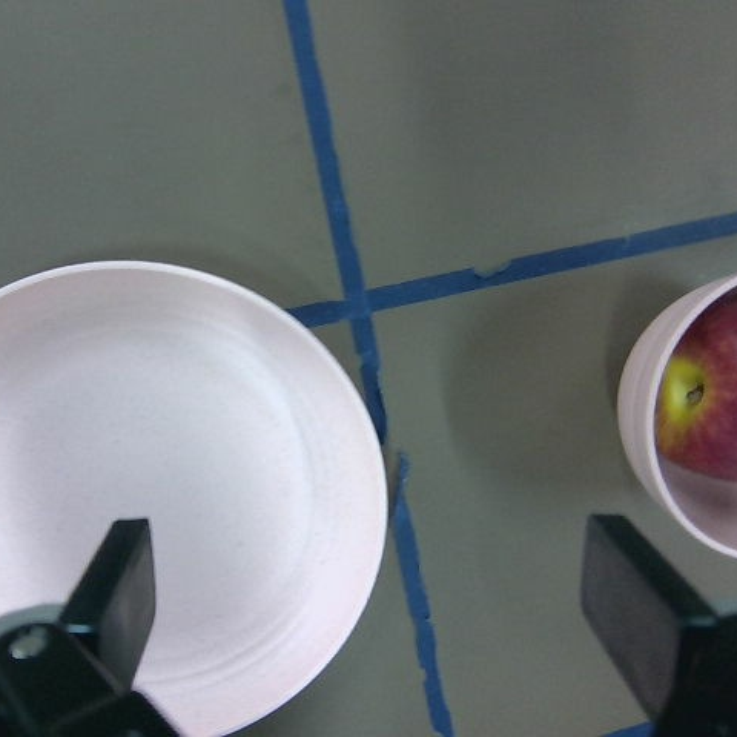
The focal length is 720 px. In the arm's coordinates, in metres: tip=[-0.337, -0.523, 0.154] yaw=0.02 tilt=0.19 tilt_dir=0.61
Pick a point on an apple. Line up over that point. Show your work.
Apple: pixel (723, 423)
Where the gripper would land: (295, 424)
Offset right in the picture ≈ 0.162 m
Offset up in the picture ≈ 0.003 m
Picture right, in the arm's axes = (cos(yaw), sin(yaw)) = (cos(0.02), sin(0.02)) = (1.000, 0.020)
Picture up, in the arm's axes = (-sin(yaw), cos(yaw)) = (-0.020, 1.000)
Move = offset right × picture right + offset up × picture up = 0.162 × (1.000, 0.020) + 0.003 × (-0.020, 1.000) = (0.162, 0.006) m
Goal = tip + move = (-0.337, -0.523) + (0.162, 0.006) = (-0.175, -0.517) m
Length of the move = √(0.162² + 0.006²) = 0.162 m
Lined up before the move (within 0.02 m)? 0.162 ≥ 0.02, so no
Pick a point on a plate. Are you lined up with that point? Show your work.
Plate: pixel (92, 395)
Where the gripper would land: (295, 424)
Offset right in the picture ≈ -0.083 m
Offset up in the picture ≈ 0.015 m
Picture right, in the arm's axes = (cos(yaw), sin(yaw)) = (cos(0.02), sin(0.02)) = (1.000, 0.020)
Picture up, in the arm's axes = (-sin(yaw), cos(yaw)) = (-0.020, 1.000)
Move = offset right × picture right + offset up × picture up = -0.083 × (1.000, 0.020) + 0.015 × (-0.020, 1.000) = (-0.083, 0.013) m
Goal = tip + move = (-0.337, -0.523) + (-0.083, 0.013) = (-0.420, -0.510) m
Length of the move = √((-0.083)² + 0.013²) = 0.084 m
Lined up (within 0.02 m)? 0.084 ≥ 0.02, so no
